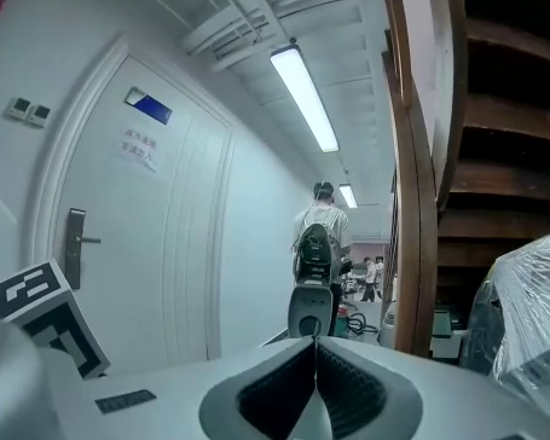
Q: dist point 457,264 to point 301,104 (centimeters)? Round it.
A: 168 centimeters
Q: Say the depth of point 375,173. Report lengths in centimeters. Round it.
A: 295 centimeters
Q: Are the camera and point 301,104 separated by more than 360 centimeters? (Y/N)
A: N
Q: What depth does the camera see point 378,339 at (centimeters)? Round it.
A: 95 centimeters
